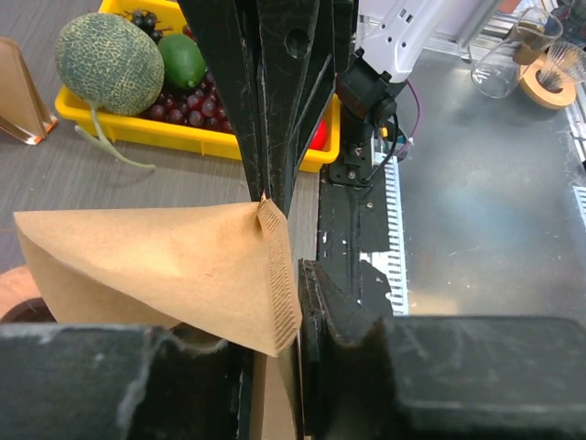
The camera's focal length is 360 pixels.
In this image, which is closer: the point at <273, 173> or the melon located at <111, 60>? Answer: point at <273, 173>
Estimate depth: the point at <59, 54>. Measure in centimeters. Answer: 40.1
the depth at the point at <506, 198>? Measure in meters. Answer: 0.598
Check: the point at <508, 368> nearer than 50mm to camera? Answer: yes
